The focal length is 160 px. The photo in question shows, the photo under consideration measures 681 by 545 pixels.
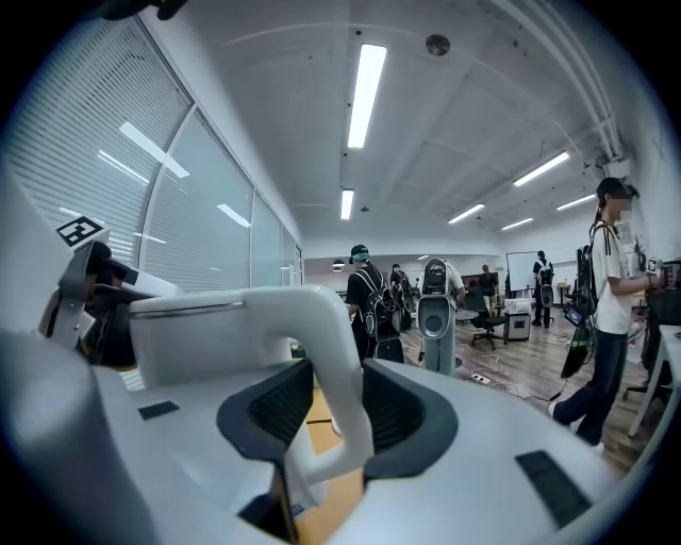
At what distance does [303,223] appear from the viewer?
14.118ft

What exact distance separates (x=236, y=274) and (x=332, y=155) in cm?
247.9

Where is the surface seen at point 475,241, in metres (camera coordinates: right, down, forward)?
(4.514, -1.214, 4.451)

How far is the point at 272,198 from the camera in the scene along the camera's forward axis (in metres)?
2.029

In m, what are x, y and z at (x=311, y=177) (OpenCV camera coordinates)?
(-0.591, -1.965, 2.845)

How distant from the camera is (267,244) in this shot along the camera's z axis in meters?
1.908

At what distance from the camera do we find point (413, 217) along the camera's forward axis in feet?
14.572

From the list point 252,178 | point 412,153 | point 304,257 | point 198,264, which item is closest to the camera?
point 198,264

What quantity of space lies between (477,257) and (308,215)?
585.5cm

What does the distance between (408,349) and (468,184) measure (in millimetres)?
4067

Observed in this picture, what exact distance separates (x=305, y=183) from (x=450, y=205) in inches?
161.33

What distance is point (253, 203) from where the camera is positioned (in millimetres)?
1483

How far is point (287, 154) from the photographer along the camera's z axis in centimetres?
220.3

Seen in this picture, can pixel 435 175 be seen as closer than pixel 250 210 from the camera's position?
No

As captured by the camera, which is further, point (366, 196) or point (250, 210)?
point (366, 196)

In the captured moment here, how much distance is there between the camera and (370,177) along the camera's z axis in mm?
3142

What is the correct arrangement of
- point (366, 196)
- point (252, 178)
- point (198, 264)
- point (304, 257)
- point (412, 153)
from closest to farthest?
point (198, 264)
point (252, 178)
point (412, 153)
point (366, 196)
point (304, 257)

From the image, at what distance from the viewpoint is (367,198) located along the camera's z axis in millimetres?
3928

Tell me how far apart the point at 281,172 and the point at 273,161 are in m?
0.392

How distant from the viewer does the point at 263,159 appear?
1594 millimetres

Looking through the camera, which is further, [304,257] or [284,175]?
[304,257]

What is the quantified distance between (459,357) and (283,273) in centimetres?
301.6

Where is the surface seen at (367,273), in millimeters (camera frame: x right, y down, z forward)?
(226, -34, 1368)
